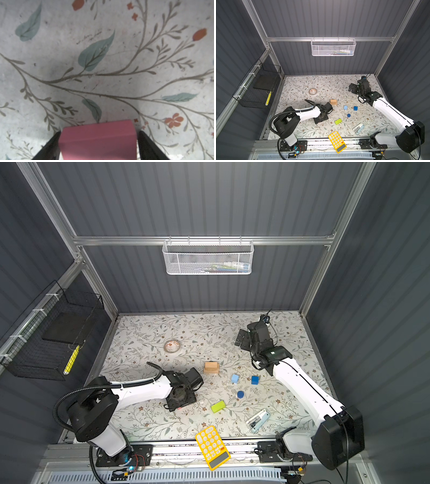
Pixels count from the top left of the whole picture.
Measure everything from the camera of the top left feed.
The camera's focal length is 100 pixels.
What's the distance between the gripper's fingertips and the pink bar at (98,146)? around 1.3cm
